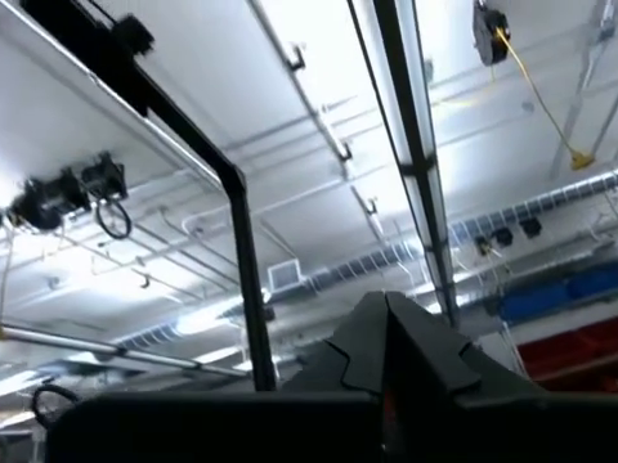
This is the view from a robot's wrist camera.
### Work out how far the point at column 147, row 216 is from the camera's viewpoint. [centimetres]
337.2 centimetres.

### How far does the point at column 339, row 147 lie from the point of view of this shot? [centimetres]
299.7 centimetres.

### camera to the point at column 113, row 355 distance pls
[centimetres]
459.5 centimetres.

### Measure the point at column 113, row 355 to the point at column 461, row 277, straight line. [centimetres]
387.3 centimetres.

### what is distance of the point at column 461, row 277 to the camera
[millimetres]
4520 millimetres.

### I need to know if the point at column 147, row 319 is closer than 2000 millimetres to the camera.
No.

